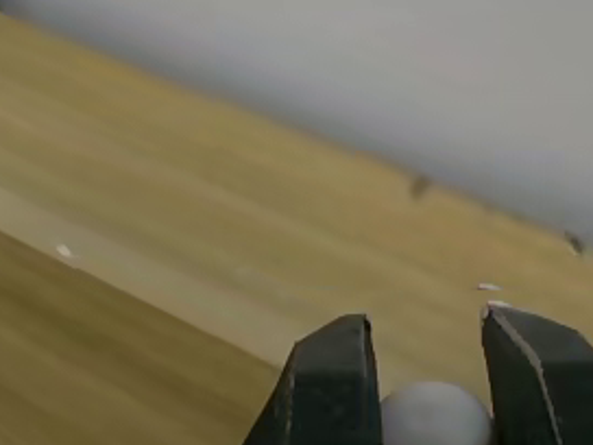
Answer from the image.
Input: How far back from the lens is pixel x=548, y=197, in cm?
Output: 18.3 centimeters.
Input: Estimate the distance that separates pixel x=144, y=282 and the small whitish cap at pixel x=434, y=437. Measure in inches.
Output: 3.7 inches.
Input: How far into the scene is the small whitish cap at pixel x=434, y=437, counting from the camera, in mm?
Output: 82 millimeters.
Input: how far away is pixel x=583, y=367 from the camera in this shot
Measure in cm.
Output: 7.9 centimeters.
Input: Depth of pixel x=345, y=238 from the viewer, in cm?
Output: 17.3 centimeters.
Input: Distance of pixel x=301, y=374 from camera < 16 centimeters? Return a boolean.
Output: True
